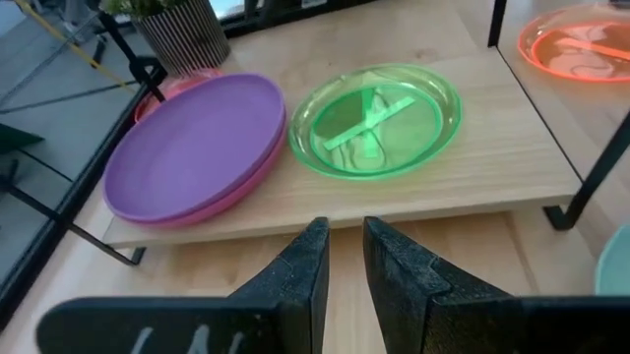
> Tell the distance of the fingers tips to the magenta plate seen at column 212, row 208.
About 0.178 metres.
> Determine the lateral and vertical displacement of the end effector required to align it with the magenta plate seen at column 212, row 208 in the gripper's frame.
0.097 metres to the left / 0.055 metres down.
